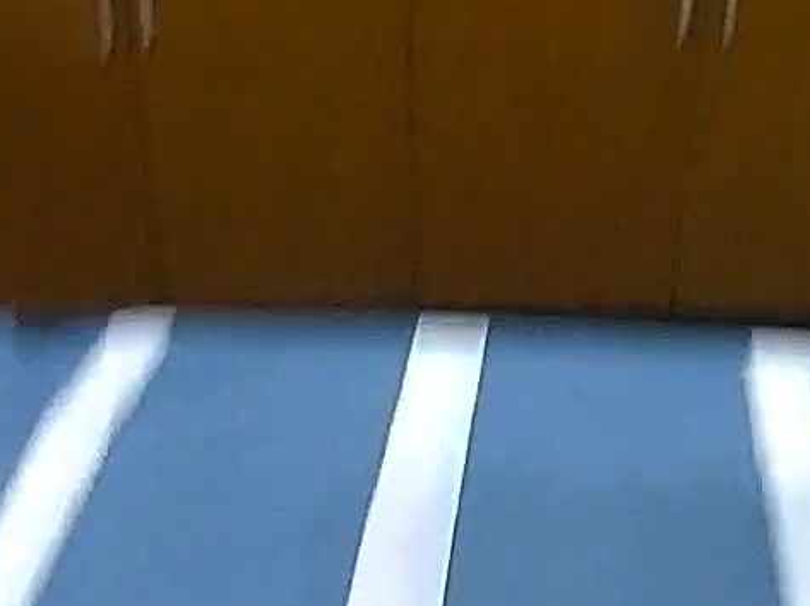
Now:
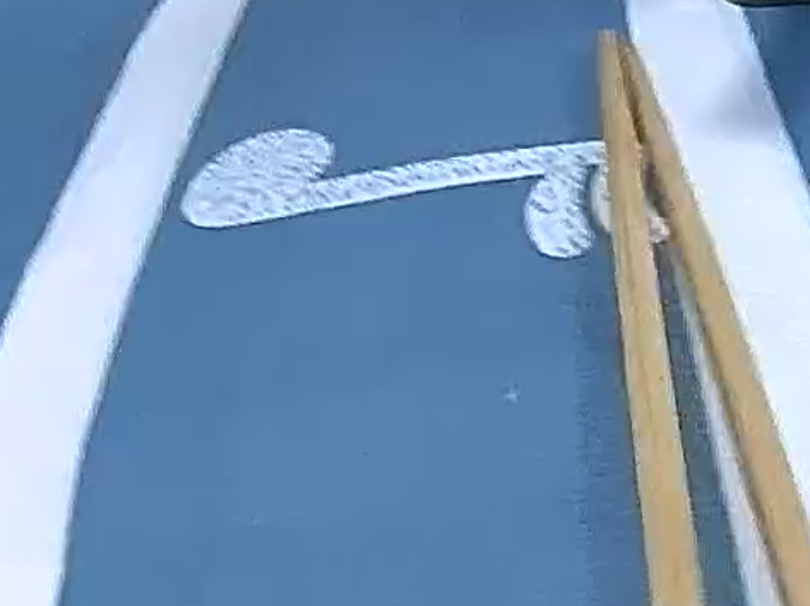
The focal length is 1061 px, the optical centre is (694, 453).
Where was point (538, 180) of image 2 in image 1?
out of view
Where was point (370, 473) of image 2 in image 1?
out of view
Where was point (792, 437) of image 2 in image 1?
out of view
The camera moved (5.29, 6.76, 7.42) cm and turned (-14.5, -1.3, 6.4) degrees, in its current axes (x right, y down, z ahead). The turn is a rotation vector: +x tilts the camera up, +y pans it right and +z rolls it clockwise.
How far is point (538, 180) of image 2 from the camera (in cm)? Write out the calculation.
In image 1: out of view, so can't triangulate
Depth ≈ 20.0 cm
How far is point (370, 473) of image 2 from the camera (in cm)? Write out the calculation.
In image 1: out of view, so can't triangulate
Depth ≈ 15.5 cm
